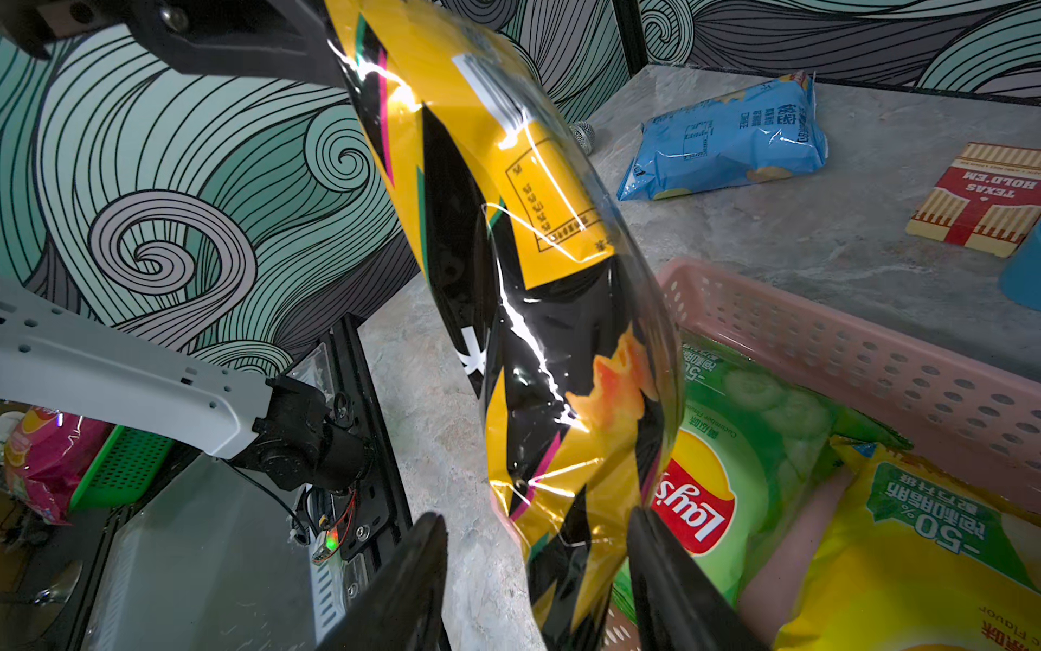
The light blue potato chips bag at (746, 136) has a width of 10.0 cm.
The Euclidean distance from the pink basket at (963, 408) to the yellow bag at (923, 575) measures 11.7 cm.
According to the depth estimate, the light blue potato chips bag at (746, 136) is 38.2 cm from the camera.
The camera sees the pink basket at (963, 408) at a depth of 22.8 cm.
